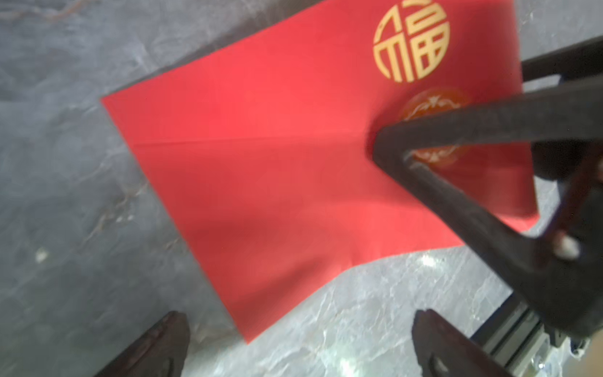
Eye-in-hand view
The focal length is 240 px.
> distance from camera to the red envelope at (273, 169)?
The depth is 10.9 cm.
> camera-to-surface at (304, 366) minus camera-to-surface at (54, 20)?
The gap is 5.7 cm.
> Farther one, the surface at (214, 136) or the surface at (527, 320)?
I'd go with the surface at (527, 320).
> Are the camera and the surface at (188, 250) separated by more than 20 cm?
No.
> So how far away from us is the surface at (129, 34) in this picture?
Maybe 8.4 cm.
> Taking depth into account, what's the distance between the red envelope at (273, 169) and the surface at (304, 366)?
It comes to 10.0 cm.
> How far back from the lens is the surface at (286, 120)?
The surface at (286, 120) sits about 10.7 cm away.
